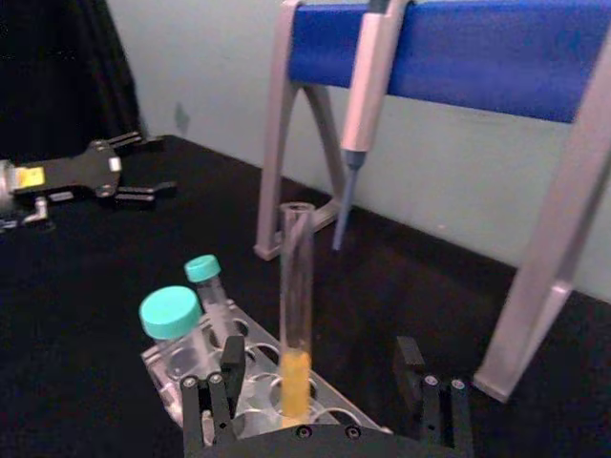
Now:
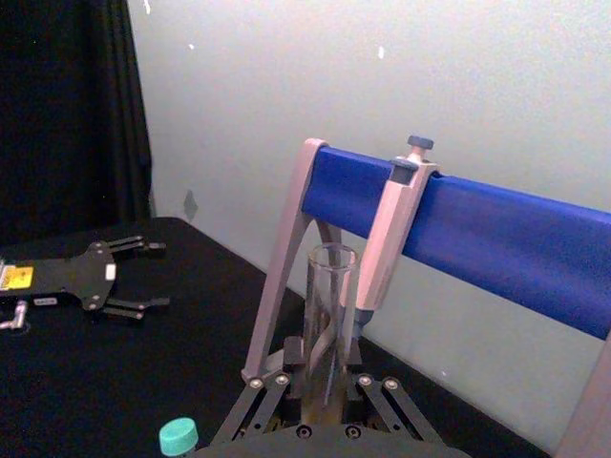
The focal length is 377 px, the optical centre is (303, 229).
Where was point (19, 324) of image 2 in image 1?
[42, 216]
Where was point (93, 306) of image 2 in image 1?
[105, 194]
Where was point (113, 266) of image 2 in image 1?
[116, 159]
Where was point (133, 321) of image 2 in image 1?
[145, 204]
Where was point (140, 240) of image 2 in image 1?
[137, 135]
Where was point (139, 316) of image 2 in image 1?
[150, 198]
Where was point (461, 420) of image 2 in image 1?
[458, 261]
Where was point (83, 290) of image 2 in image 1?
[93, 182]
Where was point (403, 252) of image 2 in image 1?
[388, 91]
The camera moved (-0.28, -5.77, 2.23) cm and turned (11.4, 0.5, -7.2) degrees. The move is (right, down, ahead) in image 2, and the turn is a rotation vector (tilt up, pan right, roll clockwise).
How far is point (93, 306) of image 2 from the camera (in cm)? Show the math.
Same point in image 1: (105, 194)
Lens distortion: small
Without the rotation = (105, 194) rotated by (-11.4, -0.5, 7.2) degrees = (103, 244)
Disparity in y = 244 - 306 = -62 px
Pixels from centre = 244 - 229 = 15 px
Depth = (focal length * move down - pixels from centre * move ahead) / disparity = (377 * (-5.77) - 15 * 2.23) / (-62) = (-2175.29 - 33.45) / (-62) = -2208.74 / (-62) = 35.6 cm
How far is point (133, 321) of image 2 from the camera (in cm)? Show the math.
Same point in image 1: (145, 204)
Lens distortion: small
Without the rotation = (145, 204) rotated by (-11.4, -0.5, 7.2) degrees = (141, 259)
Disparity in y = 259 - 321 = -62 px
Pixels from centre = 259 - 229 = 30 px
Depth = (focal length * move down - pixels from centre * move ahead) / disparity = (377 * (-5.77) - 30 * 2.23) / (-62) = (-2175.29 - 66.9) / (-62) = -2242.19 / (-62) = 36.2 cm
